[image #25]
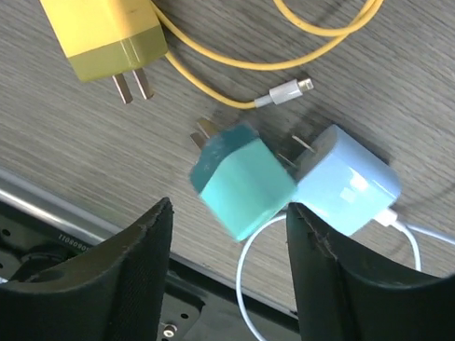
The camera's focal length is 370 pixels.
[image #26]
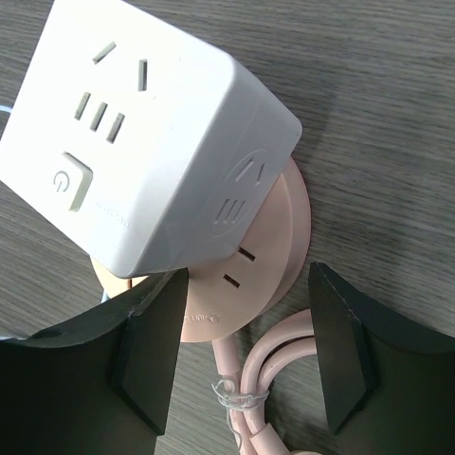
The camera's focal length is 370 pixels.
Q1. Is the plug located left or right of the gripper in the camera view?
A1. left

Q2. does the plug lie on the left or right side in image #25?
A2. left

